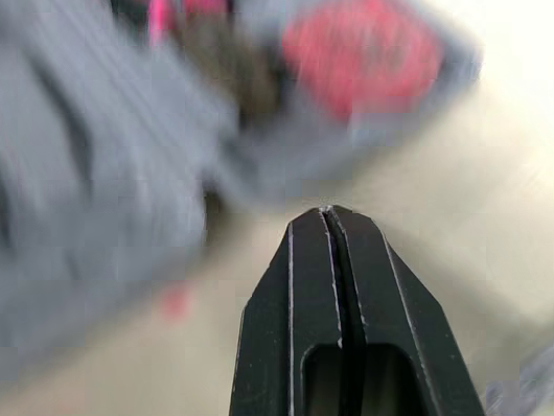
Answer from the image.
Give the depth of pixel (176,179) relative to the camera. Around 119 millimetres.
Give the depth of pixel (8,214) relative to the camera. Around 118 millimetres.
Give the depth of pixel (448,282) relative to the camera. Around 119 millimetres.
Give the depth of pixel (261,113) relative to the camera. Around 137 millimetres.
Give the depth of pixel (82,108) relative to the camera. Around 137 millimetres.
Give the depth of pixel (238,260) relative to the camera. Around 120 millimetres.
